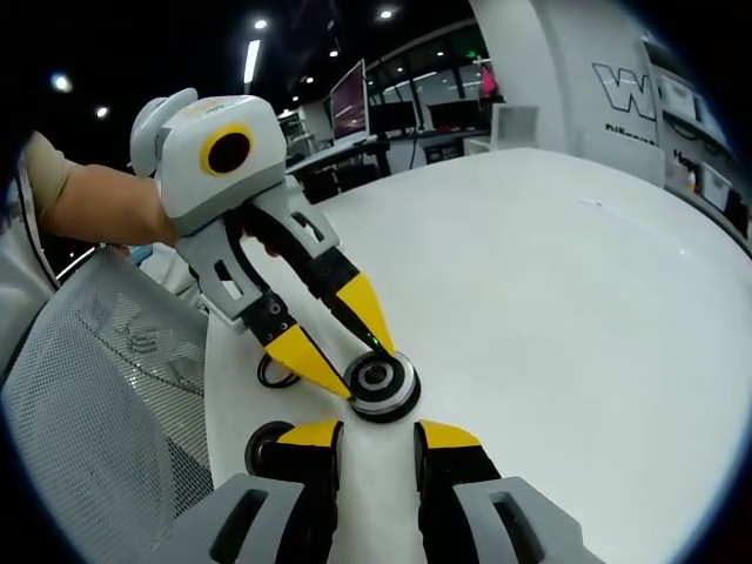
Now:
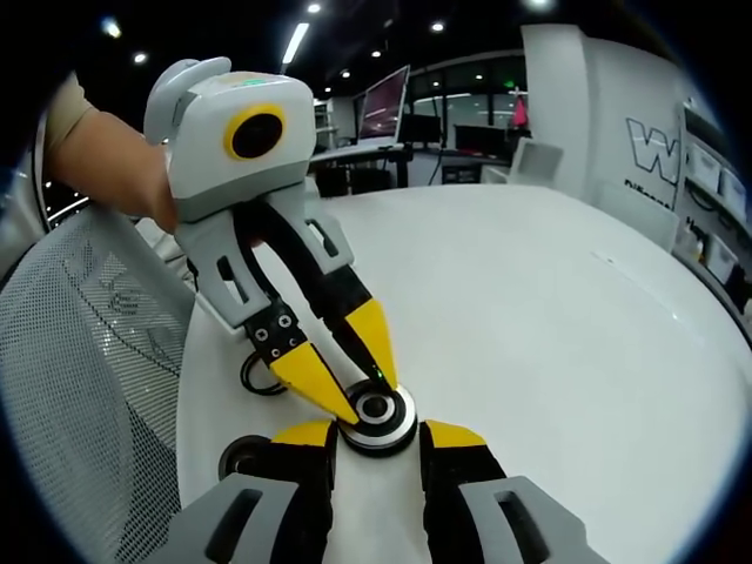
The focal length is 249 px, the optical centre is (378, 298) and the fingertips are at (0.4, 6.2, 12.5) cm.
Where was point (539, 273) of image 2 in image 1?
[527, 228]
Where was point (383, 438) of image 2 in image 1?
[384, 403]
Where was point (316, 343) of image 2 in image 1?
[309, 324]
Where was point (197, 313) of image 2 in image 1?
[211, 324]
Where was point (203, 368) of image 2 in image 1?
[224, 375]
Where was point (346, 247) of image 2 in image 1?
[330, 231]
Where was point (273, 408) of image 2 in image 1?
[289, 398]
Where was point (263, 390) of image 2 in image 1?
[279, 383]
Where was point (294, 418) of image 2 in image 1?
[308, 405]
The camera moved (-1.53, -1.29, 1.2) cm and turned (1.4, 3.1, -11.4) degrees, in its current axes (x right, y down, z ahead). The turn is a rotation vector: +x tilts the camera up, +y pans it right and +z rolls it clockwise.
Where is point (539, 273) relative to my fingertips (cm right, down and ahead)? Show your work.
Same point in image 1: (527, 228)
Lens distortion: noticeable, but triangulation still works here
With the camera's turn undone = (527, 228) rotated by (-1.4, -3.1, 11.4) degrees = (518, 265)
Disparity in x = 518 − 539 = -21 px
Pixels from centre = 518 − 378 = 140 px
Depth = (focal length × move right − pixels from centre × move ahead) / disparity = (249 × (-1.53) − 140 × 1.2) / (-21) = (-380.97 − 168) / (-21) = -548.97 / (-21) = 26.1 cm
Right of the camera ≈ 19.9 cm
Down from the camera ≈ -3.1 cm
From the fingertips = (right, down, depth) − fingertips = (19.9, -3.1, 26.1) − (0.4, 6.2, 12.5) = (19.5, -9.3, 13.6) cm
Would closing now pinch that exact spot? no
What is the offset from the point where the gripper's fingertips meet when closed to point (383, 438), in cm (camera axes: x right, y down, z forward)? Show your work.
Same point in image 1: (384, 403)
Lens distortion: noticeable, but triangulation still works here
With the camera's turn undone = (384, 403) rotated by (-1.4, -3.1, 11.4) degrees = (349, 408)
Disparity in x = 349 − 383 = -34 px
Pixels from centre = 349 − 378 = -29 px
Depth = (focal length × move right − pixels from centre × move ahead) / disparity = (249 × (-1.53) − (-29) × 1.2) / (-34) = (-380.97 − (-34.8)) / (-34) = -346.17 / (-34) = 10.2 cm
Right of the camera ≈ 0.2 cm
Down from the camera ≈ 6.5 cm
From the fingertips = (right, down, depth) − fingertips = (0.2, 6.5, 10.2) − (0.4, 6.2, 12.5) = (-0.2, 0.3, -2.3) cm
Would closing now pinch that exact spot? yes
